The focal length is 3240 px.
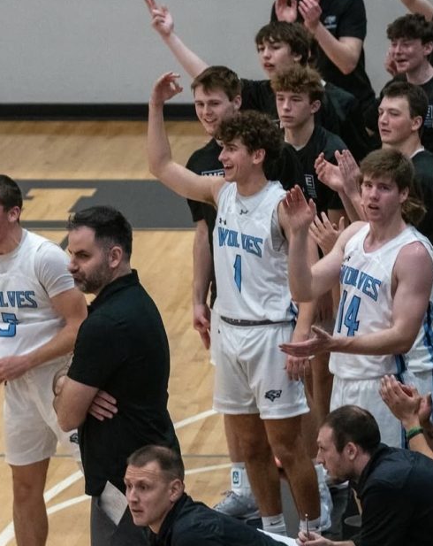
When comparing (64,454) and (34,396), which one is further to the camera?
(64,454)

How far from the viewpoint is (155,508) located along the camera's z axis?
8.96m

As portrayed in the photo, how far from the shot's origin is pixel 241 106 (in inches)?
545

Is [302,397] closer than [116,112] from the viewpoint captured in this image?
Yes

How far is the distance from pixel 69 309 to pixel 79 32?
14.5 meters

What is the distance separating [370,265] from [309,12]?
4176mm

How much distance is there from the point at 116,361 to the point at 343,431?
0.87 meters

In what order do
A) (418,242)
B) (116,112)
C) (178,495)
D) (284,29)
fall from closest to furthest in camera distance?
(178,495) < (418,242) < (284,29) < (116,112)

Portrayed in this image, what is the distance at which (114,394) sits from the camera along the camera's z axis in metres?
10.2

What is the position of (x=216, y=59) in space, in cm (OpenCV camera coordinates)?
(0, -170, 2582)

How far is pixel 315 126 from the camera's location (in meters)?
13.1

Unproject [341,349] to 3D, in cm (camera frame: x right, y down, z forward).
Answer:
(42, 26, 1078)

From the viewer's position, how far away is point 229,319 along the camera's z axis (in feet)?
39.9

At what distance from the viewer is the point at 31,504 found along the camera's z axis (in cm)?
1193

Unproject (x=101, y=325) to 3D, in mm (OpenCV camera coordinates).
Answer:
(-356, 161, 10018)

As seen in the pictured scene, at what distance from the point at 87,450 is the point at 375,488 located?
1.30 m

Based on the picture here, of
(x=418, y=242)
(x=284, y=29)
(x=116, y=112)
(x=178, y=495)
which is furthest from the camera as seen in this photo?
(x=116, y=112)

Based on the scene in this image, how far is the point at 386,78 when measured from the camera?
25409 millimetres

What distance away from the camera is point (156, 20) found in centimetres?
1483

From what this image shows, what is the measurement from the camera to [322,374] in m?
13.7

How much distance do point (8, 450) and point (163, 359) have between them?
180 centimetres

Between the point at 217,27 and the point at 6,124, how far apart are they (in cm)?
194

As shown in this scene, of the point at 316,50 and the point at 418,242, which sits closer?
the point at 418,242
